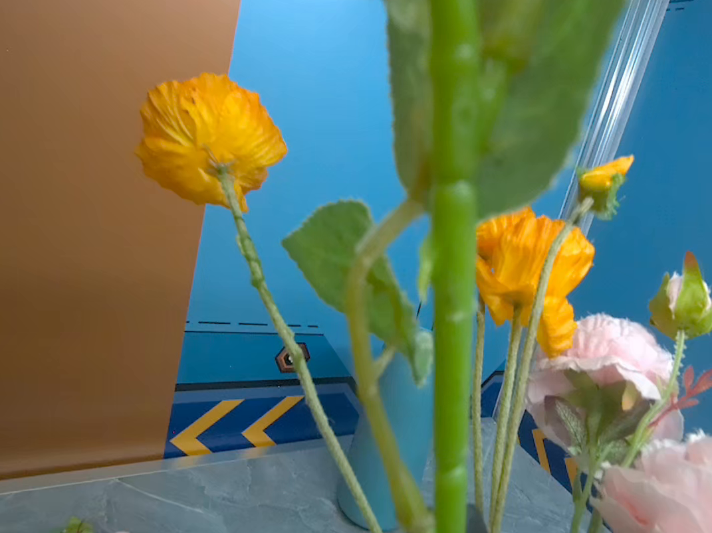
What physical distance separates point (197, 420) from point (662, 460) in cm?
58.2

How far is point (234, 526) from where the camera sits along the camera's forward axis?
50.4 centimetres

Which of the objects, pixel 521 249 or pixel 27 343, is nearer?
pixel 521 249

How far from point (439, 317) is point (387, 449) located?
0.051 m

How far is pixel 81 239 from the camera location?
503mm

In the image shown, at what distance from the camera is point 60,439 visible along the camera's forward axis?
55.6cm

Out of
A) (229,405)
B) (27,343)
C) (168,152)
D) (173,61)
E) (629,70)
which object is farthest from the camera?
(629,70)

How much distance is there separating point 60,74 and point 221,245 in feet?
0.644

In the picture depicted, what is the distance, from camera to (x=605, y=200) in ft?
0.533

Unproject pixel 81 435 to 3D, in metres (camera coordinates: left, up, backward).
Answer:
(0.292, -0.177, -0.565)

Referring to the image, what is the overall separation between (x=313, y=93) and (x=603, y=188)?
1.420 ft

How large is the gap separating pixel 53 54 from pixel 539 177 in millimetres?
499

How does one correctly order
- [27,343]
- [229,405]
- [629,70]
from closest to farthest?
1. [27,343]
2. [229,405]
3. [629,70]

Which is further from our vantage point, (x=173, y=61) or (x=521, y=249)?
(x=173, y=61)

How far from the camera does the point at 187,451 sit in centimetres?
62.0

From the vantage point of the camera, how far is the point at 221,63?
0.496 m

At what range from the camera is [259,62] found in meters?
0.510

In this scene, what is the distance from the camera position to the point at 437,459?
0.071 meters

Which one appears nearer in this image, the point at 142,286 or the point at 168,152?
the point at 168,152

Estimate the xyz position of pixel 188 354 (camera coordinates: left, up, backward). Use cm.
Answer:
(18.9, -9.8, -58.1)

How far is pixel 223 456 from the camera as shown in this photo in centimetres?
61.0

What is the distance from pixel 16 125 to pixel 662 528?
0.538 metres

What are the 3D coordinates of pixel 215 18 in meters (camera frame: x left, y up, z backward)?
(0.130, 0.227, -0.482)
